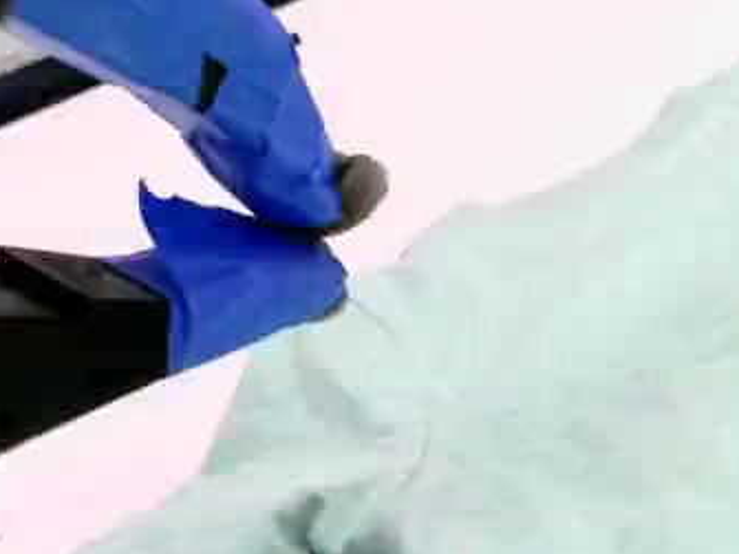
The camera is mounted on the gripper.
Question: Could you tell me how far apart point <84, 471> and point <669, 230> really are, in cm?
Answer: Around 14.3 cm.

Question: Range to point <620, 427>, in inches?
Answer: I'd estimate 6.1 in.

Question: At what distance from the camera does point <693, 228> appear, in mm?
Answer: 195 mm or so.

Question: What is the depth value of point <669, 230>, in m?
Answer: Depth: 0.198 m.

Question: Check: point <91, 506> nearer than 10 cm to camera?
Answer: No

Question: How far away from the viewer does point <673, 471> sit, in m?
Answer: Looks like 0.138 m.

